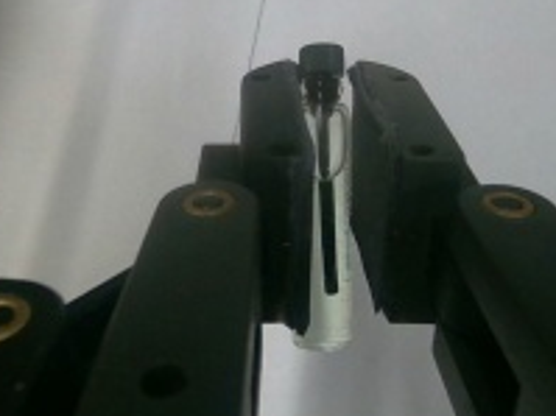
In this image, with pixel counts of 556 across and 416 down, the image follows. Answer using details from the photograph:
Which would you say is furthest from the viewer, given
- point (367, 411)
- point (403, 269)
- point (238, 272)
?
point (367, 411)

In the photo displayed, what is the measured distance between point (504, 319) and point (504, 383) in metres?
0.012

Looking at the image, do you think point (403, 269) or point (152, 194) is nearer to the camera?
point (403, 269)

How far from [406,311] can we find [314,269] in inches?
0.62

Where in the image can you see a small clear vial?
(328, 233)

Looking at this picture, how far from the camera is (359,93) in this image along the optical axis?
100 millimetres

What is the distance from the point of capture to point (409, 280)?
90 mm

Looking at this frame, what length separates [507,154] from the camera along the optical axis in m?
0.159

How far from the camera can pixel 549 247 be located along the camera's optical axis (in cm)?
7.1

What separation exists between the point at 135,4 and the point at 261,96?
90 millimetres

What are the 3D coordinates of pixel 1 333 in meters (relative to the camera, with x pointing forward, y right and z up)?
(0.063, -0.028, -0.013)

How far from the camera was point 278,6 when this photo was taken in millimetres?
169

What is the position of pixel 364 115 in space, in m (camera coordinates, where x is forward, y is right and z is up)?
(0.097, 0.014, 0.015)

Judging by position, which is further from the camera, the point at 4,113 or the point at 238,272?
the point at 4,113

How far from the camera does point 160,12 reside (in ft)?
0.556

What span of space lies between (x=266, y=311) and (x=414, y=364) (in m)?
0.071

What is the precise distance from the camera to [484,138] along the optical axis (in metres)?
0.160

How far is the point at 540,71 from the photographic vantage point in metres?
0.163
